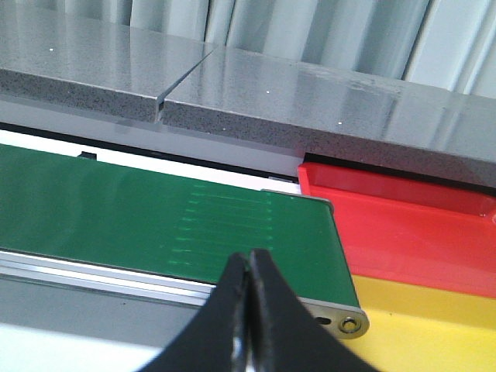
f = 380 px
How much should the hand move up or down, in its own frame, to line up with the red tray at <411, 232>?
16.9 cm down.
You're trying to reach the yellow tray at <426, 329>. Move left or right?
Right.
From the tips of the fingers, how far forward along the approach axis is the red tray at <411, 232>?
Approx. 33.8 cm.
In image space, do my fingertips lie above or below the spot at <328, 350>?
Above.
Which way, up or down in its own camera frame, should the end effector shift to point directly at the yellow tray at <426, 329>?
Down.
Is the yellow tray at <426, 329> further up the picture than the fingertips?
No.
